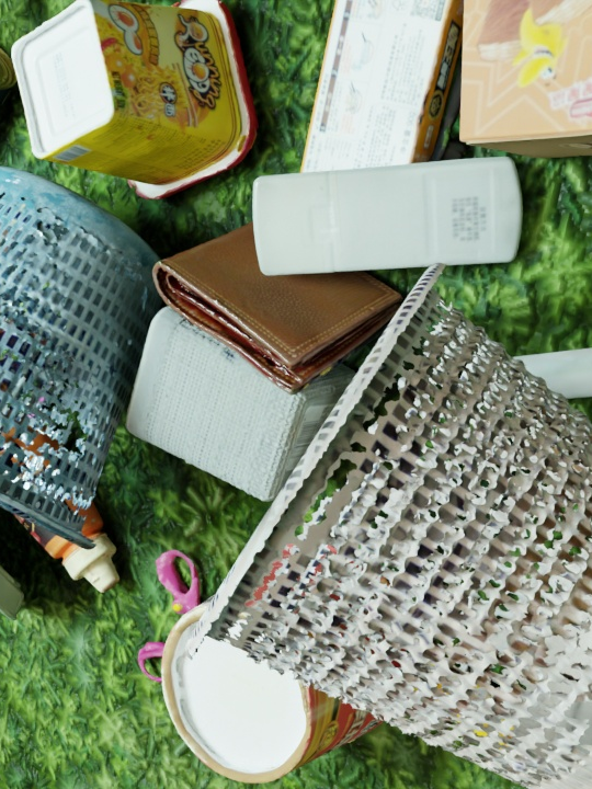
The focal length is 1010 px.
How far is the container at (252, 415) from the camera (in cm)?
63.9
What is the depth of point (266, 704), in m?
0.57
